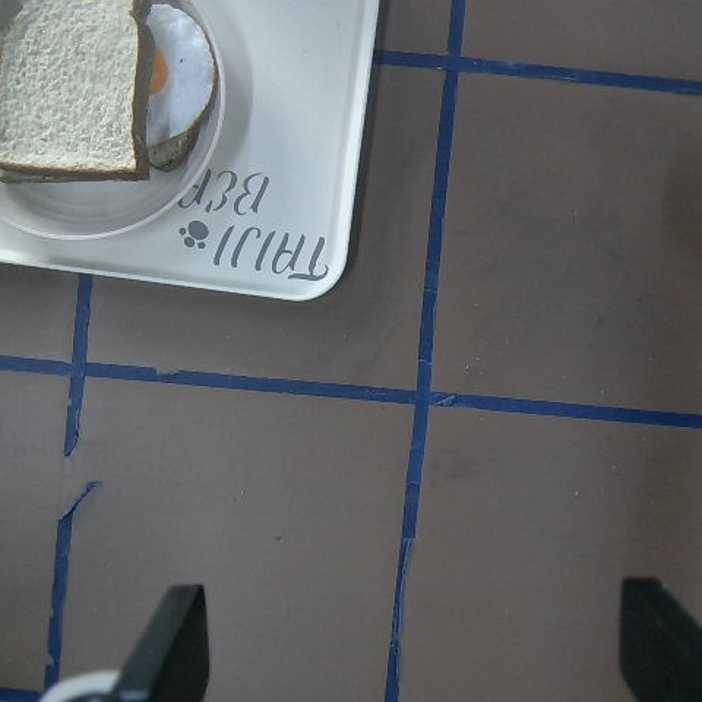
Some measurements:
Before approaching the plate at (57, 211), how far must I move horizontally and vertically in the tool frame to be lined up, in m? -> You'd move 0.225 m left and 0.120 m up.
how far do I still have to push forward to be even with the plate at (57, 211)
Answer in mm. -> Around 334 mm to go.
